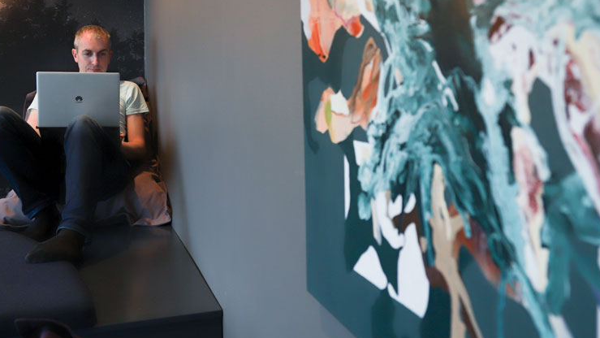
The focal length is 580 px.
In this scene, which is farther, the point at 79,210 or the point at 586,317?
the point at 79,210

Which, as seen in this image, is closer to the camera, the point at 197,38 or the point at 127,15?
the point at 197,38

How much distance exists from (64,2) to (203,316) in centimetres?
303

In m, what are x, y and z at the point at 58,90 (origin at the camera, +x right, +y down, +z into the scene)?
(-1.12, -0.37, 2.74)

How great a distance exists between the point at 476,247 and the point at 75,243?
2.10m

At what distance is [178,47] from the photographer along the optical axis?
9.01 ft

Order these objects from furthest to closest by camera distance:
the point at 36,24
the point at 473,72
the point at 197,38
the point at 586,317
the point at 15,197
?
1. the point at 36,24
2. the point at 15,197
3. the point at 197,38
4. the point at 473,72
5. the point at 586,317

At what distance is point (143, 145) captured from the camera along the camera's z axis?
10.6 ft

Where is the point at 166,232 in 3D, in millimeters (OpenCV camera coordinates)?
(-688, 327, 3054)

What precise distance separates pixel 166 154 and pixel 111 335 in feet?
5.75

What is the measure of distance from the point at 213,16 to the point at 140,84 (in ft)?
6.85

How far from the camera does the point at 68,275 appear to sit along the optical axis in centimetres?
197

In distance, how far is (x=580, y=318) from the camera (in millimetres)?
374

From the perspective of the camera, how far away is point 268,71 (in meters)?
1.19

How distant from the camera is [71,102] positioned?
277 cm

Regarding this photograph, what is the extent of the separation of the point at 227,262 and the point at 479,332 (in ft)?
4.38

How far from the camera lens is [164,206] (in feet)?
10.6

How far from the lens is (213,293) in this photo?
2029 millimetres

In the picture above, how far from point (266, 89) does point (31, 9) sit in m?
3.43

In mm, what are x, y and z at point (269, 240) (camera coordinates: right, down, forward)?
(-63, 153, 1251)

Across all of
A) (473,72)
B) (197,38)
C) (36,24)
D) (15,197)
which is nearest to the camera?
(473,72)

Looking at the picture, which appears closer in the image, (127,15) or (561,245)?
(561,245)

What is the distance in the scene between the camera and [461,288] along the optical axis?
1.65ft
